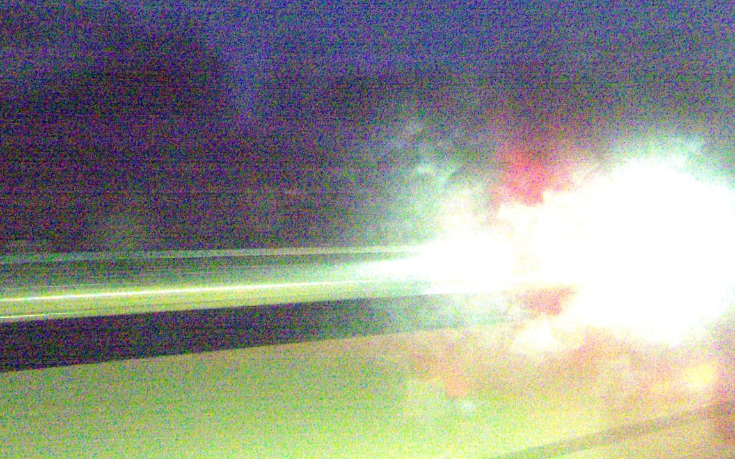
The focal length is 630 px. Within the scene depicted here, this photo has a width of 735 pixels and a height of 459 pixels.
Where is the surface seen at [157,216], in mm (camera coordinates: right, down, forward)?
(-10568, -668, 33035)

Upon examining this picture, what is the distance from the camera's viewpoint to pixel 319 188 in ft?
130

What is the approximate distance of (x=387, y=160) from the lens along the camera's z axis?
45375 millimetres

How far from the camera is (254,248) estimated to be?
97.2 feet

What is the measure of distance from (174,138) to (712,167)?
53.4 m

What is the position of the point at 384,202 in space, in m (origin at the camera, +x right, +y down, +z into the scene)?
(1.13, -1.64, 40.14)

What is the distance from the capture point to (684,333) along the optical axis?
3760mm

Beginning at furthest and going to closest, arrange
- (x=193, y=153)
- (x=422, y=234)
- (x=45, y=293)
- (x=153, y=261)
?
(x=422, y=234), (x=193, y=153), (x=153, y=261), (x=45, y=293)

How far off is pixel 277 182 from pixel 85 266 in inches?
529

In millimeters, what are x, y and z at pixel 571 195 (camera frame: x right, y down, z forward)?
(16129, -2581, 48472)

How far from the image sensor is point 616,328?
139 inches

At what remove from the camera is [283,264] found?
86.8 feet

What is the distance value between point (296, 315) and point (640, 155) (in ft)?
192

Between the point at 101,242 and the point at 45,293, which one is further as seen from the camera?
the point at 101,242

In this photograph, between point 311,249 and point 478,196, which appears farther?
point 478,196

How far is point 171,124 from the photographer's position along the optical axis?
34.0m

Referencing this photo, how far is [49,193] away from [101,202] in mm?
2344

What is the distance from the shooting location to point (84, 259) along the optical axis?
2682 cm

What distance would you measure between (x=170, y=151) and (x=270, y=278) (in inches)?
709

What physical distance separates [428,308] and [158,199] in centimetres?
3071

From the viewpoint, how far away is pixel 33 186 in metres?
35.4

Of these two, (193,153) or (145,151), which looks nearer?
(193,153)

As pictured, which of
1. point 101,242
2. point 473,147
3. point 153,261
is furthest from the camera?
point 473,147
